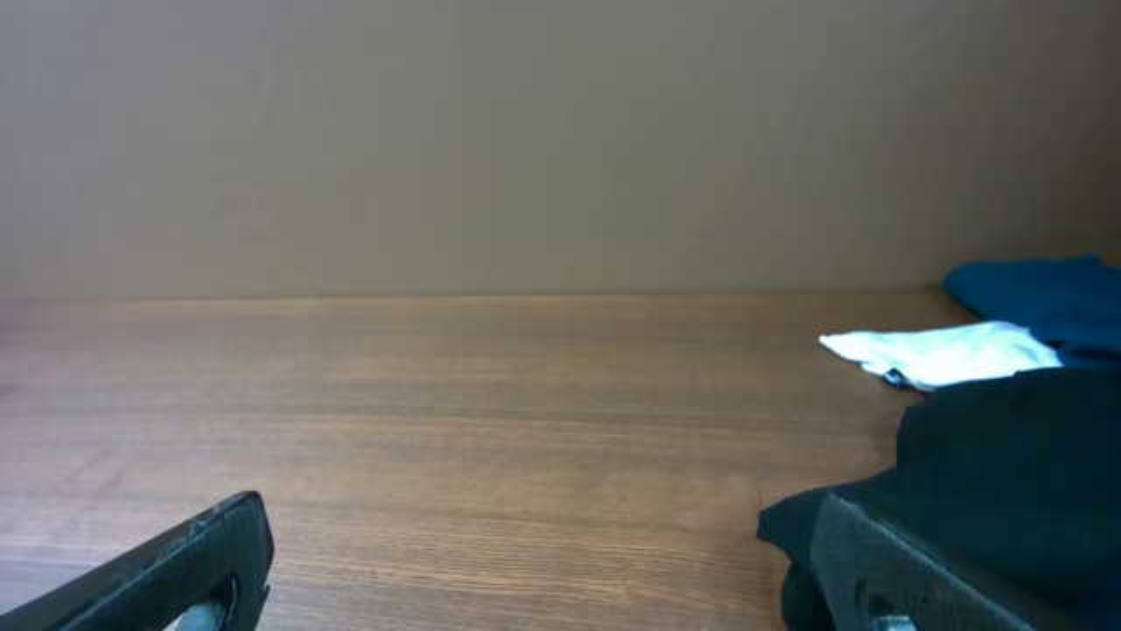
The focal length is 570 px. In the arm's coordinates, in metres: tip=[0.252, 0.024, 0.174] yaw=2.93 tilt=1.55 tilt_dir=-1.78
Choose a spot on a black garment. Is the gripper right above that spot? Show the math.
Black garment: at (1002, 484)
Where the gripper would land: below the picture
Gap right in the picture: about 0.218 m
Gap up in the picture: about 0.150 m
Picture right, in the arm's axes = (cos(yaw), sin(yaw)) = (cos(2.93), sin(2.93)) = (-0.978, 0.210)
Picture up, in the arm's axes = (-sin(yaw), cos(yaw)) = (-0.210, -0.978)
Move = gap right * picture right + gap up * picture up = 0.218 * (-0.978, 0.210) + 0.150 * (-0.210, -0.978) = (-0.245, -0.101) m
Goal = tip + move = (0.252, 0.024) + (-0.245, -0.101) = (0.007, -0.077) m
Distance to move = sqrt((-0.245)^2 + (-0.101)^2) = 0.265 m
Lined up (within 0.02 m)? 0.265 >= 0.02, so no
